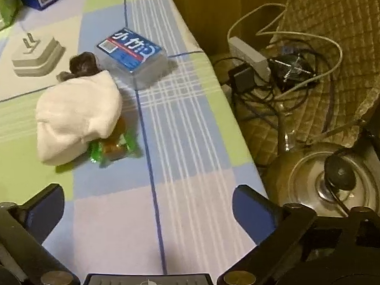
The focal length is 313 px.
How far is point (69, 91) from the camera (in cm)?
31.1
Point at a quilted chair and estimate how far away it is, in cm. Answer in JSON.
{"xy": [357, 13], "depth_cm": 52.1}
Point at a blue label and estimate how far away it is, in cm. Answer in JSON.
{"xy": [134, 53], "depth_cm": 36.2}
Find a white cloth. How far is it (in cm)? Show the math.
Location: (76, 117)
Endpoints: (37, 136), (120, 94)
Span in pixels = sqrt((120 - 37)^2 + (136 - 94)^2) = 93 px
True span ≈ 9.2 cm
Distance from the camera = focal length * true span / span in pixels = 313 * 9.2 / 93 = 31.0 cm
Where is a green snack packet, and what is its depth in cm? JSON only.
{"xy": [116, 149], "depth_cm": 29.4}
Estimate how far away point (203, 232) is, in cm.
23.6
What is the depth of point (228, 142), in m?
0.29
